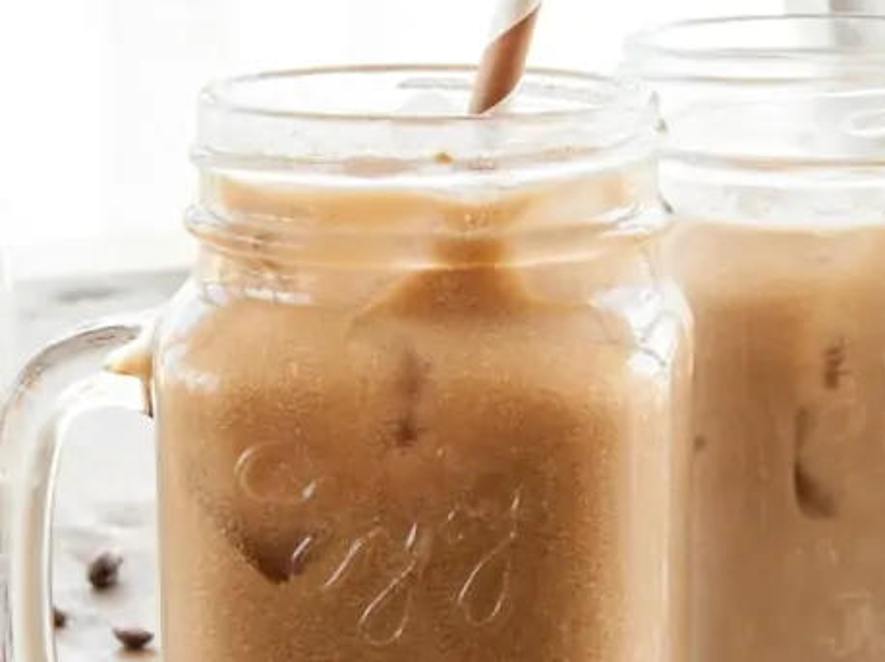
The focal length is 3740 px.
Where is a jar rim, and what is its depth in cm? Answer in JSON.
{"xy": [416, 132], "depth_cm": 55.6}
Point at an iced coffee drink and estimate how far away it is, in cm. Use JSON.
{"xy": [424, 564], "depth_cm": 55.5}
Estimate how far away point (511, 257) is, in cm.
56.0
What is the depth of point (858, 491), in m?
0.63
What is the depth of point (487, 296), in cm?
55.8
